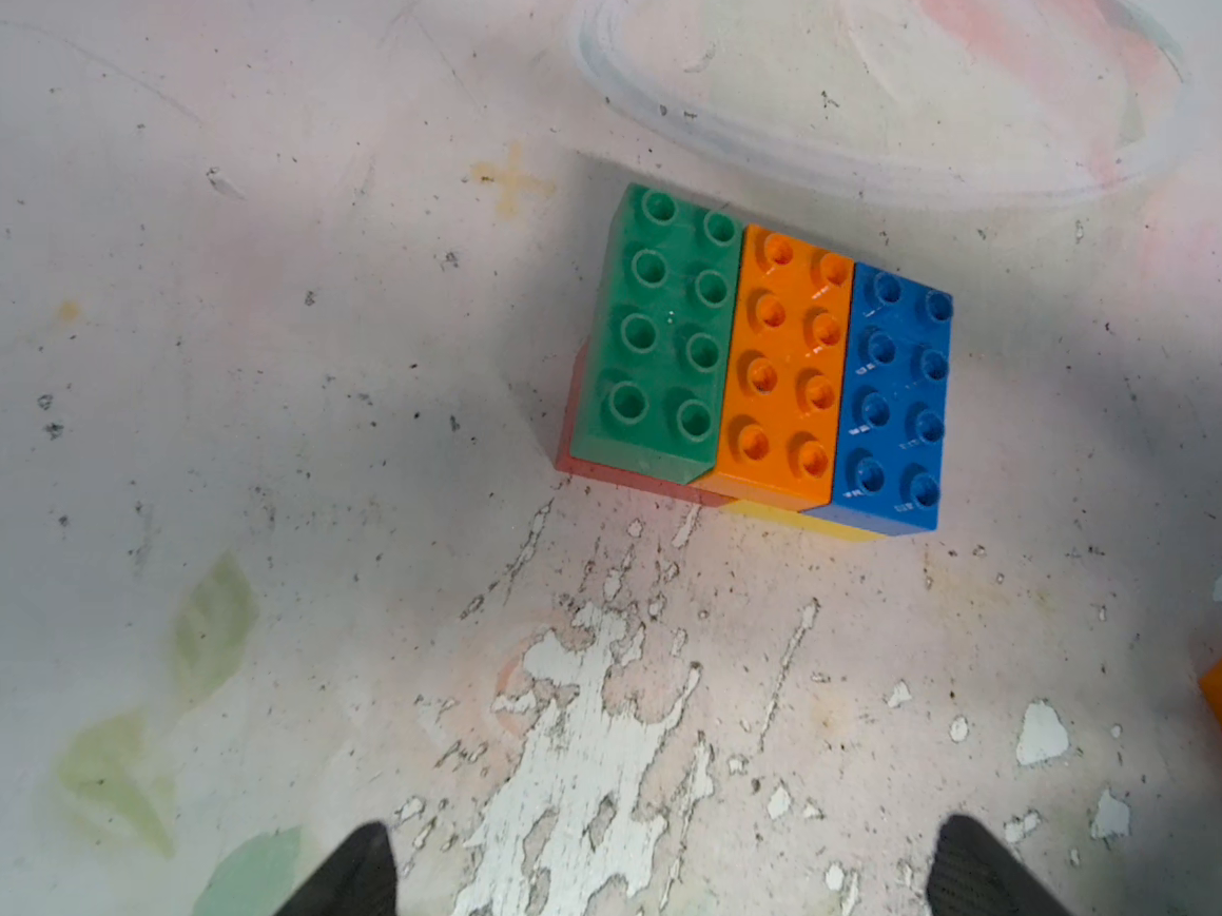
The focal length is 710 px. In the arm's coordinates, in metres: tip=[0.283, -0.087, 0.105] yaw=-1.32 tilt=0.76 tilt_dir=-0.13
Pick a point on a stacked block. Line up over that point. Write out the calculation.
Stacked block: at (769, 363)
Spot straight below the gripper: (541, 719)
Error right in the picture ~ 0.046 m
Error up in the picture ~ 0.081 m
Picture right, in the arm's axes = (cos(yaw), sin(yaw)) = (cos(-1.32), sin(-1.32)) = (0.248, -0.969)
Picture up, in the arm's axes = (-sin(yaw), cos(yaw)) = (0.969, 0.248)
Move = error right * picture right + error up * picture up = 0.046 * (0.248, -0.969) + 0.081 * (0.969, 0.248) = (0.090, -0.024) m
New position = tip + move = (0.283, -0.087) + (0.090, -0.024) = (0.373, -0.111) m
Distance to move = sqrt(0.090**2 + (-0.024)**2) = 0.093 m
Lined up already (within 0.02 m)? 0.093 >= 0.02, so no
